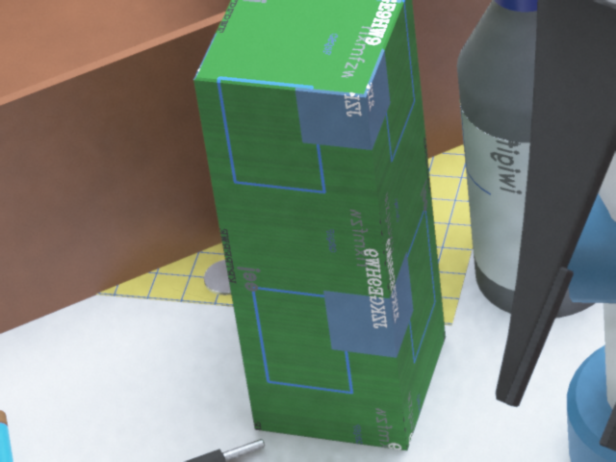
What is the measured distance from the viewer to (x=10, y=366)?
1.164 metres

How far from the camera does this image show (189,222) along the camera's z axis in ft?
3.902

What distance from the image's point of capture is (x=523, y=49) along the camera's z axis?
1.065 m

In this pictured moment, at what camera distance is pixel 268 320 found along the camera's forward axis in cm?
107.2

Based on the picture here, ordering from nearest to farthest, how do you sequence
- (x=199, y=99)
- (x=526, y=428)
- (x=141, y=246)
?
(x=199, y=99) → (x=526, y=428) → (x=141, y=246)

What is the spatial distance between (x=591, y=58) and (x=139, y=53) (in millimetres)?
516

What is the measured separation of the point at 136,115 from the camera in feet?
3.736

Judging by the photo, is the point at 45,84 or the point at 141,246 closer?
the point at 45,84

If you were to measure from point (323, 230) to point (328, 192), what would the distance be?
2.0 centimetres

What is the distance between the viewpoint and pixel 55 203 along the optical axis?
1148mm

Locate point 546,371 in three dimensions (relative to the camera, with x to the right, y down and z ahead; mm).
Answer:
(99, 58, 1128)

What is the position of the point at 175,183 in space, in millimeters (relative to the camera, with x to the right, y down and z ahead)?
(-57, -21, 1172)

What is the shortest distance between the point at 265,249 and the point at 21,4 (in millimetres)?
347

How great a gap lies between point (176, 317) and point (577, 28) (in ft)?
1.867

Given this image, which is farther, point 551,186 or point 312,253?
point 312,253

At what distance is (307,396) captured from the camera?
1096mm

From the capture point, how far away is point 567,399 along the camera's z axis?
42.21 inches
